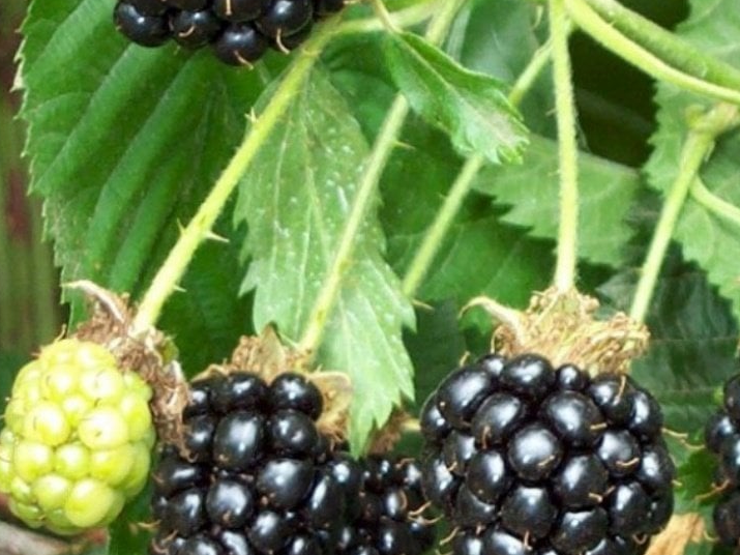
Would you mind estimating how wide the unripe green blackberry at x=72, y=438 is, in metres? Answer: 0.013 m
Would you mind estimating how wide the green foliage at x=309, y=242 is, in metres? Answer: 0.014 m
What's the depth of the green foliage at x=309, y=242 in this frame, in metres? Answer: 0.243 m
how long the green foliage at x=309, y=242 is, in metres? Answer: 0.036 m
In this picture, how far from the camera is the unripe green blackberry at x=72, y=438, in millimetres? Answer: 216 mm
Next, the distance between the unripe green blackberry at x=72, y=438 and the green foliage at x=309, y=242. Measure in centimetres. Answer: 3.8 cm
